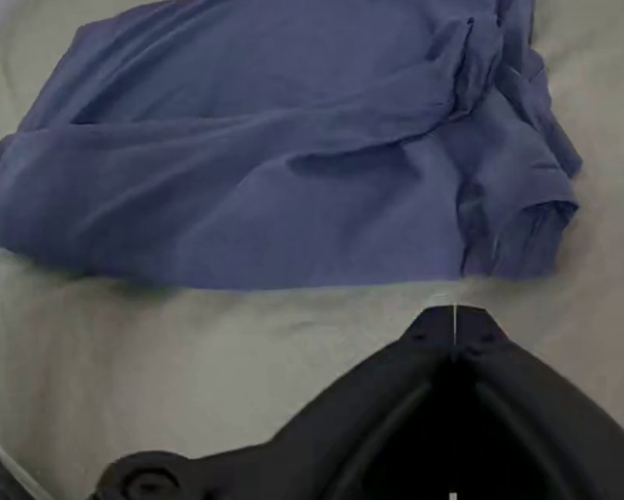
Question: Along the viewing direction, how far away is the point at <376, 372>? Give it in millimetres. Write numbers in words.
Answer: Eighty-seven millimetres

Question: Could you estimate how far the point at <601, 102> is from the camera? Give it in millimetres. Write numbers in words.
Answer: Two hundred twenty millimetres

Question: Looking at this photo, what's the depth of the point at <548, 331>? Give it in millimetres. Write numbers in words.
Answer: One hundred ninety-two millimetres

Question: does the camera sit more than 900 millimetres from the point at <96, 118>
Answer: No

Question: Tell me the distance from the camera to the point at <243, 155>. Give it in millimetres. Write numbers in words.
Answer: Two hundred seventy millimetres

